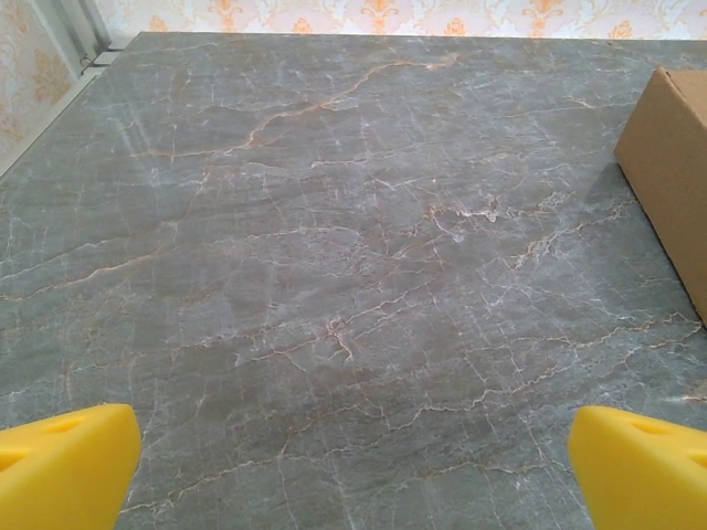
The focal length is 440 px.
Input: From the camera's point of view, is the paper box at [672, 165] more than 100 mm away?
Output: yes
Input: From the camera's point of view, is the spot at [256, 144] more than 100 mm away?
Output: yes
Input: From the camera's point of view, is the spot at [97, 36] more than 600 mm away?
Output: no
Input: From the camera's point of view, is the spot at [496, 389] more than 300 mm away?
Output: no
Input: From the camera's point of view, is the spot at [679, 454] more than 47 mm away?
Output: yes
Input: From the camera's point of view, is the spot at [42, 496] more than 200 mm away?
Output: no
